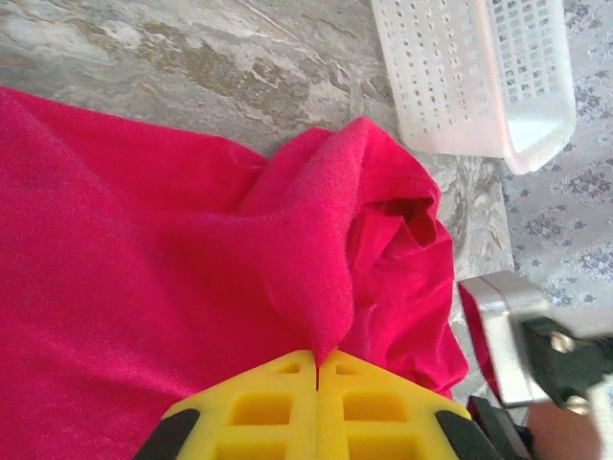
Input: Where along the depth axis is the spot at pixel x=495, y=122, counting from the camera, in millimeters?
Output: Roughly 263 millimeters from the viewpoint.
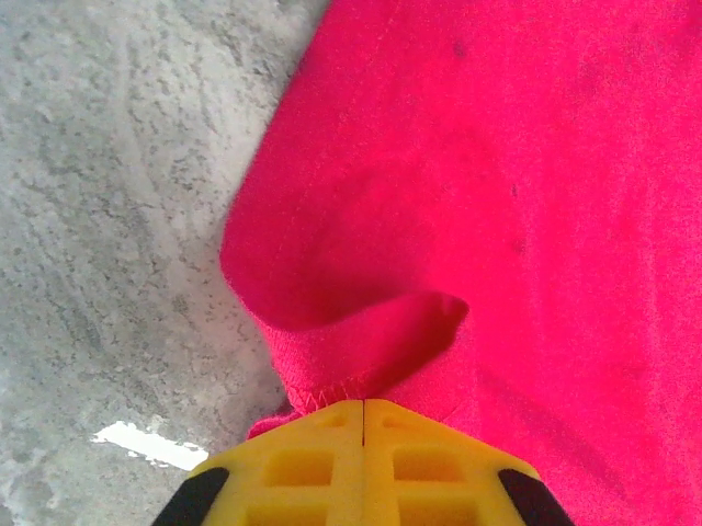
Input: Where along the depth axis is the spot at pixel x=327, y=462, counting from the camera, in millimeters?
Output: Roughly 71 millimeters from the viewpoint.
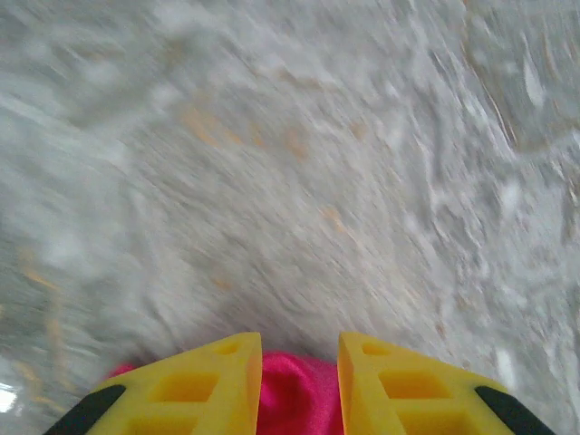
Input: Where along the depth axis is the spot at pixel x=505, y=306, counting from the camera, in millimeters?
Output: Roughly 223 millimeters from the viewpoint.
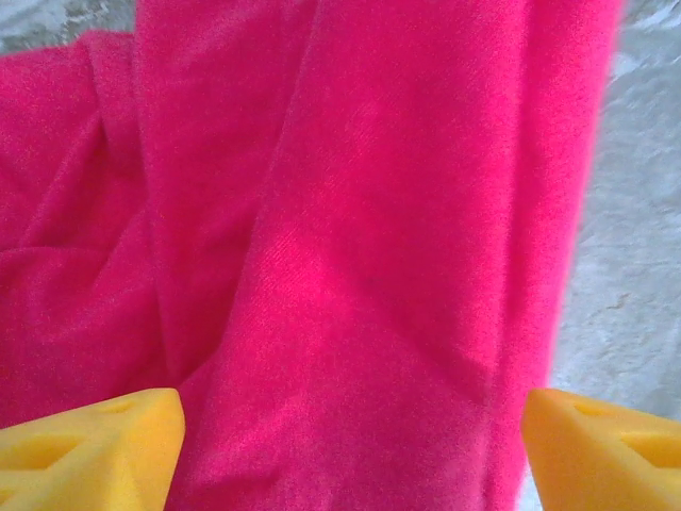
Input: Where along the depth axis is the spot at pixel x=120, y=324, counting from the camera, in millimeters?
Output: Roughly 156 millimeters from the viewpoint.
